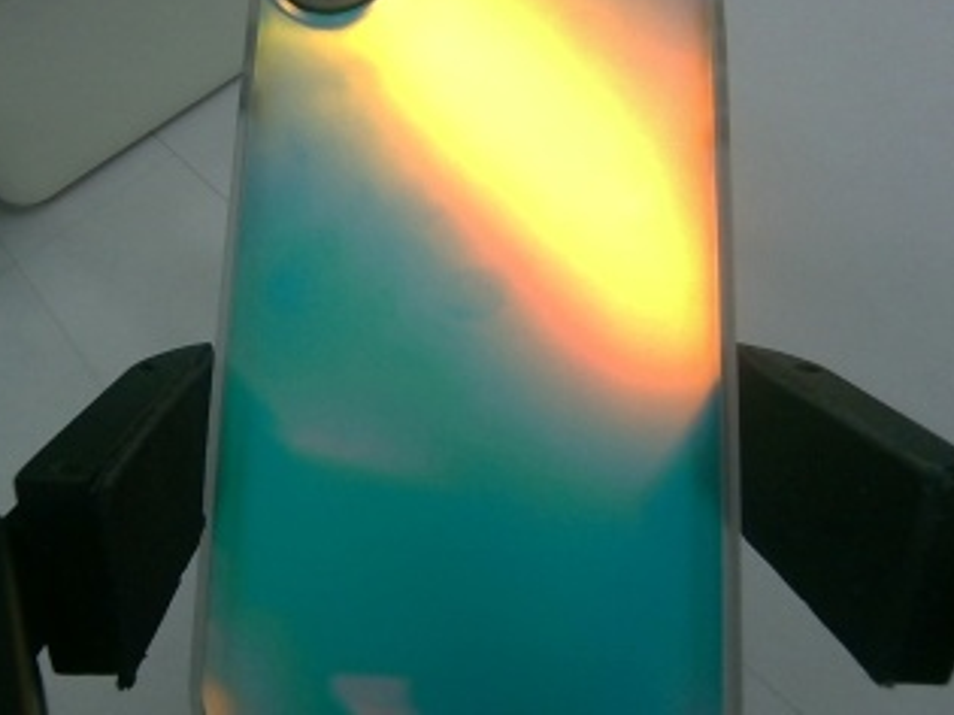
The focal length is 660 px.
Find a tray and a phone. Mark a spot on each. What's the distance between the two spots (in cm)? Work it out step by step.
Tray: pixel (22, 80), depth ≈ 27.8 cm
Phone: pixel (477, 368), depth ≈ 8.0 cm
Gap in the image plane ≈ 20.7 cm
Depth gap = 27.8 - 8.0 = 19.8 cm
Total distance = sqrt(gap in the image plane^2 + depth gap^2) = sqrt(20.7^2 + 19.8^2) = 28.6 cm
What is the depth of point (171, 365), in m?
0.082
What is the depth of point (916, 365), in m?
0.210
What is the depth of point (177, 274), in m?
0.288
